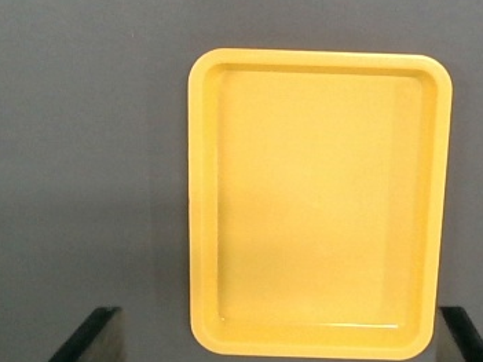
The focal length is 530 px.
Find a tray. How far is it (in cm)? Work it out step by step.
Location: (318, 149)
Edge pixels: (311, 355), (321, 52)
Apparent size = √((321 − 311)² + (355 − 52)²) = 303 px
True size ≈ 33.2 cm
Depth = focal length × true size ÷ apparent size = 530 × 33.2 ÷ 303 = 58.1 cm
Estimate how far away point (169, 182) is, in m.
0.581
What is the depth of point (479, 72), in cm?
55.4
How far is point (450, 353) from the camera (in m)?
0.133
